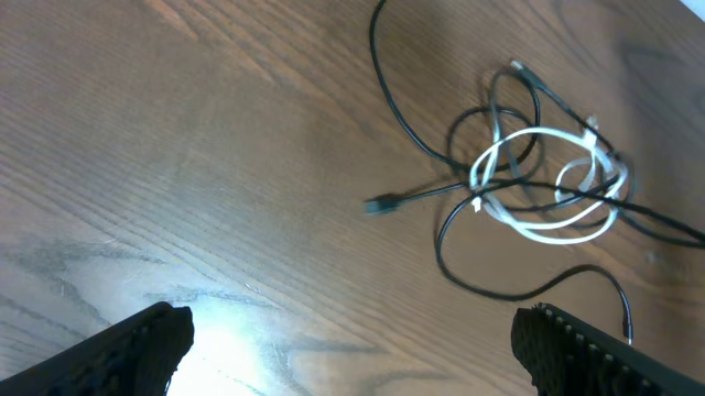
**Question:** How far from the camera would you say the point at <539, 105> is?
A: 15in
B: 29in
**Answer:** A: 15in

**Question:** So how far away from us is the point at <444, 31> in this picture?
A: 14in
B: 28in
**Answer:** A: 14in

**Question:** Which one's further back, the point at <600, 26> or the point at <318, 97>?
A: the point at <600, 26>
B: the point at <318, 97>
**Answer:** A: the point at <600, 26>

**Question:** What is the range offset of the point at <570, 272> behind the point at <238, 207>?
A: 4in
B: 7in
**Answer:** A: 4in

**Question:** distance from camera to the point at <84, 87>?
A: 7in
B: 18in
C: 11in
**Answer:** C: 11in

